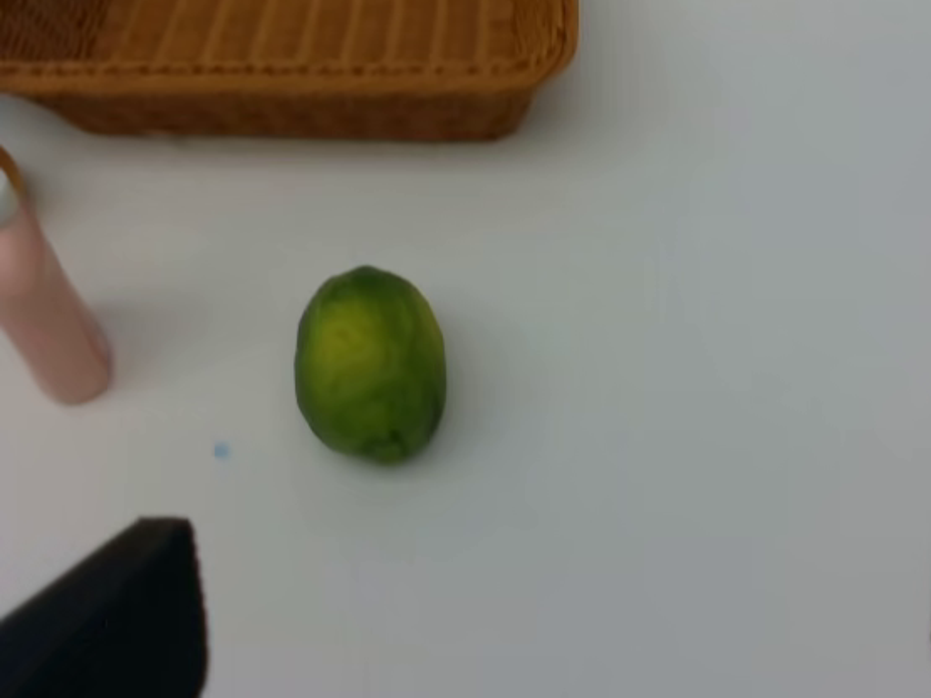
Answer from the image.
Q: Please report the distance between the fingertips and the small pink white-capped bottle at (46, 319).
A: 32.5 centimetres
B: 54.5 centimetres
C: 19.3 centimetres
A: A
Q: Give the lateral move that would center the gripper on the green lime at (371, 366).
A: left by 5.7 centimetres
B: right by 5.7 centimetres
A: A
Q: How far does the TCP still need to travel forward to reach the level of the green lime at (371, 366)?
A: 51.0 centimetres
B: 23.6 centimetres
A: B
